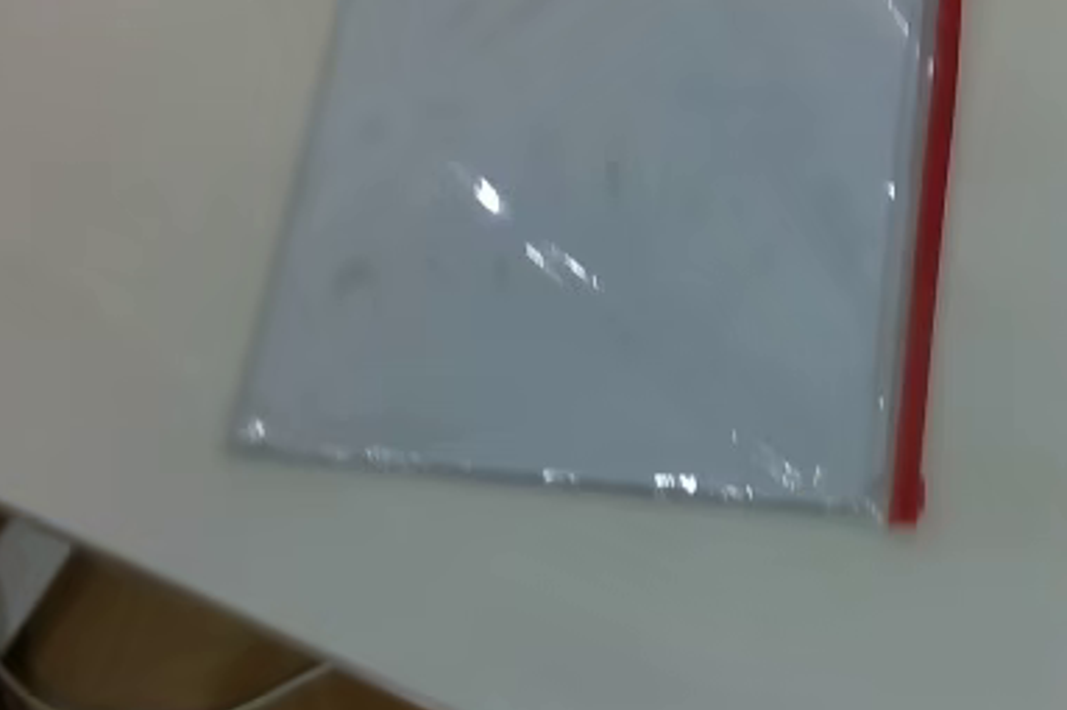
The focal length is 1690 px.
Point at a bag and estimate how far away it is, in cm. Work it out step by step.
Location: (639, 168)
Opposite edges: (309, 114), (945, 167)
Span in the image = sqrt((945 - 309)^2 + (167 - 114)^2) = 638 px
True span ≈ 23.1 cm
Distance from the camera = focal length * true span / span in the image = 1690 * 23.1 / 638 = 61.2 cm
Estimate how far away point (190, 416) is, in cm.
57.8
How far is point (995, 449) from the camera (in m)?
0.554
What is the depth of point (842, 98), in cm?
60.9
